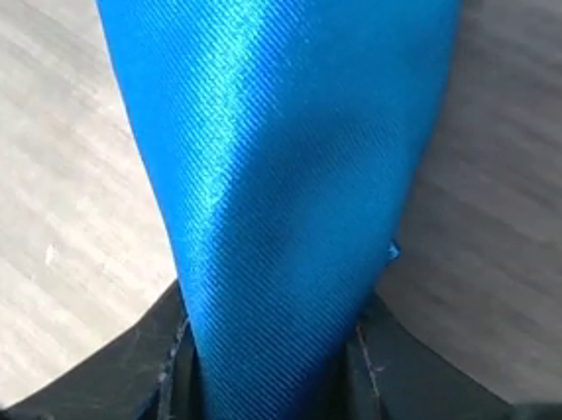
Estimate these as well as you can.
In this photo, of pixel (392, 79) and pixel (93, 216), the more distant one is pixel (93, 216).
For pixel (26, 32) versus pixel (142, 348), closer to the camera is pixel (142, 348).
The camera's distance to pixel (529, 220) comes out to 127 millimetres.
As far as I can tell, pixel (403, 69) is 106 millimetres from the camera.
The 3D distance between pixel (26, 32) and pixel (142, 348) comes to 107 millimetres.
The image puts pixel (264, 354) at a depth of 103 millimetres.
